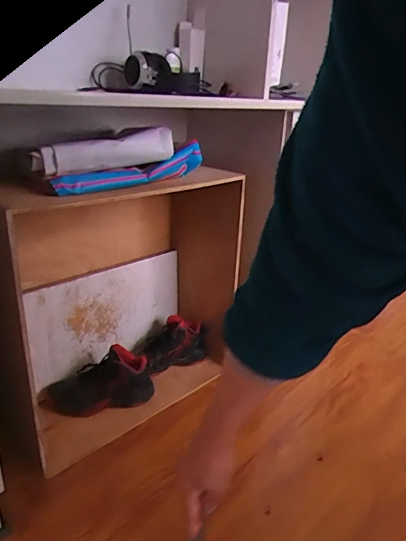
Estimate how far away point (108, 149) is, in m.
0.82
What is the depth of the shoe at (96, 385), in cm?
112.5
